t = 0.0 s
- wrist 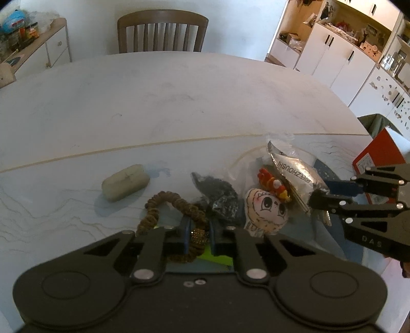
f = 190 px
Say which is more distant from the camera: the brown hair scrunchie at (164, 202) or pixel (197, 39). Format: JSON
{"result": "pixel (197, 39)"}
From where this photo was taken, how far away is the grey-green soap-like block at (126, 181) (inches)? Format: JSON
{"result_in": 7.1}
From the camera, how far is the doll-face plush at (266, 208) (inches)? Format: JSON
{"result_in": 6.7}
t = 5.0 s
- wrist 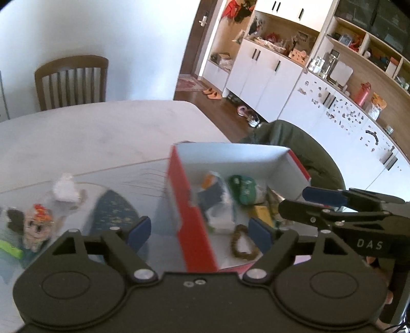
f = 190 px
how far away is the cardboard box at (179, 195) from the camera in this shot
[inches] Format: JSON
{"result_in": 11.4}
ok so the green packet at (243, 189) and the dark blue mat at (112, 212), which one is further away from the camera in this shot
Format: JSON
{"result": "green packet"}
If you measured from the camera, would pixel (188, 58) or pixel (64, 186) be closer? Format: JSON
{"result": "pixel (64, 186)"}
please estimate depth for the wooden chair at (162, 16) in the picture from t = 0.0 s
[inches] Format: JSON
{"result_in": 26.6}
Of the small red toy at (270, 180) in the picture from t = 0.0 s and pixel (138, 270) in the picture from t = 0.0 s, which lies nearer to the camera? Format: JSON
{"result": "pixel (138, 270) in the picture from t = 0.0 s"}
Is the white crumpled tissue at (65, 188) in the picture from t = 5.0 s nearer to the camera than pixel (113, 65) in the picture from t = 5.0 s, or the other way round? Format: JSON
{"result": "white crumpled tissue at (65, 188) in the picture from t = 5.0 s"}
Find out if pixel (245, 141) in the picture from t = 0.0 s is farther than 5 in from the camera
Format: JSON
{"result": true}
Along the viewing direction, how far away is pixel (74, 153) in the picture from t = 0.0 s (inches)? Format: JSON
{"result_in": 8.0}
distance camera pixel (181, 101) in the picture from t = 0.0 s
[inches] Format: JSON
{"result_in": 11.3}
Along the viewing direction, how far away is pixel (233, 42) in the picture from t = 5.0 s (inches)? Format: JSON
{"result_in": 92.3}
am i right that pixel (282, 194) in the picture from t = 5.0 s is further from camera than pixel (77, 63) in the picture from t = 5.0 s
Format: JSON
{"result": false}
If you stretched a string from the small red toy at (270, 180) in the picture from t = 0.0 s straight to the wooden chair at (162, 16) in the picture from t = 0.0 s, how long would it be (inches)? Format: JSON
{"result_in": 37.4}
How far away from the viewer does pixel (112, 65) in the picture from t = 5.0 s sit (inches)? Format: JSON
{"result_in": 38.6}
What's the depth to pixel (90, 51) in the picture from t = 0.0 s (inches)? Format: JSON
{"result_in": 30.5}
